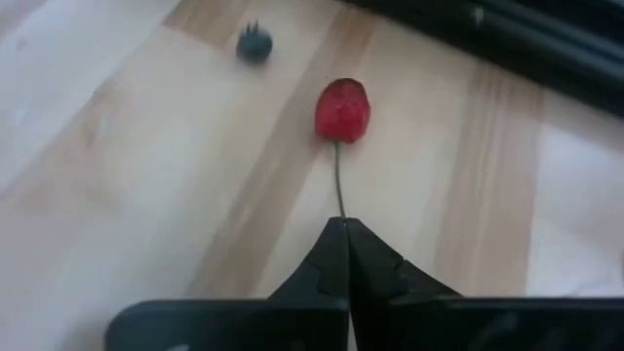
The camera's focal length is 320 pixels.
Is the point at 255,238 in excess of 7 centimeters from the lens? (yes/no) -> yes
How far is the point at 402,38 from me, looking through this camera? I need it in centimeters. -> 15.3 centimeters
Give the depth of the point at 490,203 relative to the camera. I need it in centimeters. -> 12.5 centimeters
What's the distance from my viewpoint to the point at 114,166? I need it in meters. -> 0.108 meters
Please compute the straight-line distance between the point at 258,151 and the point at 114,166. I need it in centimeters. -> 5.0 centimeters
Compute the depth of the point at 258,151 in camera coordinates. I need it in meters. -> 0.119 meters
